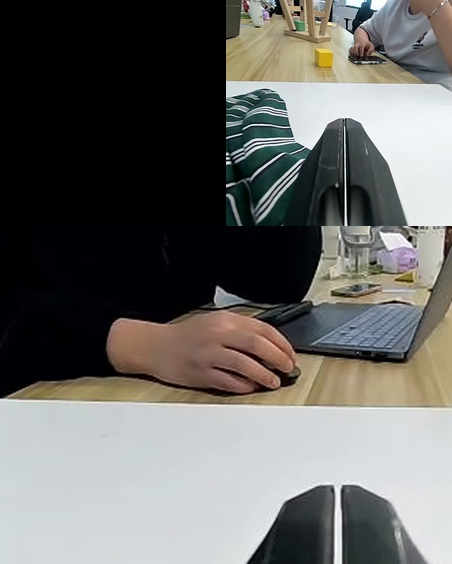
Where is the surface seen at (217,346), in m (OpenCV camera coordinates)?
(-0.006, -0.044, 0.431)

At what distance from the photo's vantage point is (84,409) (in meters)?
0.400

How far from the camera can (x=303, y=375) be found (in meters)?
0.454

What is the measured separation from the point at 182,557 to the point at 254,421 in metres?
0.147

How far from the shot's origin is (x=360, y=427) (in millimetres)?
312

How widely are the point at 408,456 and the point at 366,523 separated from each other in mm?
218

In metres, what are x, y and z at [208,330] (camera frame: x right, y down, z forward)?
(-0.014, -0.060, 0.440)

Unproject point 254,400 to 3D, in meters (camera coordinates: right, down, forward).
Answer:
(0.026, 0.005, 0.409)

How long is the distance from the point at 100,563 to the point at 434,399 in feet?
0.951

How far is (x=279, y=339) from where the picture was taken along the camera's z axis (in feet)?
1.448

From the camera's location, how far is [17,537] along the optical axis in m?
0.251

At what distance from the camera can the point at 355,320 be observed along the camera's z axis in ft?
2.058

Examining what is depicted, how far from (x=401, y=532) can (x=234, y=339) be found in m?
0.370

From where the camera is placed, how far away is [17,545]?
0.802 ft

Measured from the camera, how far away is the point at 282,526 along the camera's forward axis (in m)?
0.074

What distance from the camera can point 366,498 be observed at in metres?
0.079

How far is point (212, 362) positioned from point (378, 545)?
1.213 feet
